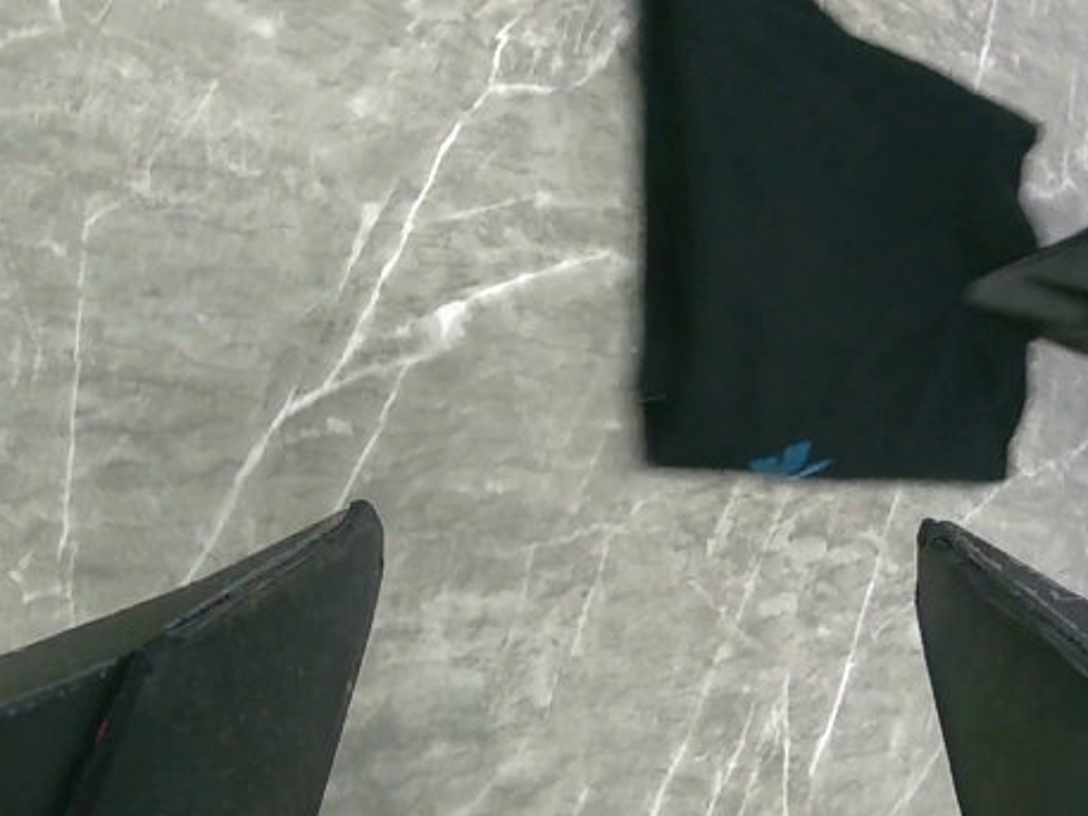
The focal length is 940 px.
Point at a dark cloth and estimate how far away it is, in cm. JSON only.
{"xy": [832, 186], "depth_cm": 47.6}
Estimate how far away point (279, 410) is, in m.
0.288
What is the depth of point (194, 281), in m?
0.275
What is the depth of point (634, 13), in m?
0.404
